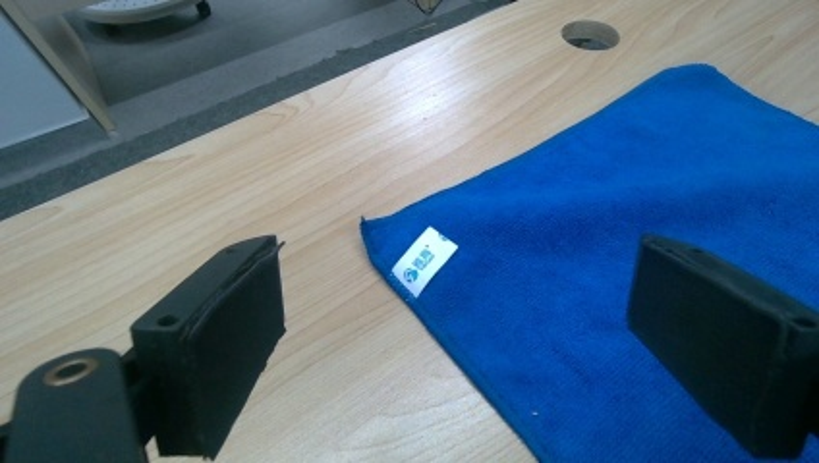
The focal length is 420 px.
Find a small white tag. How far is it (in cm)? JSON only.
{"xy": [431, 251], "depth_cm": 22.8}
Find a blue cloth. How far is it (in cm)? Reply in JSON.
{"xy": [686, 166], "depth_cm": 26.7}
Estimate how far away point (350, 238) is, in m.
0.25
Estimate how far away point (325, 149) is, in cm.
29.1
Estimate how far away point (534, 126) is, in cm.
29.7
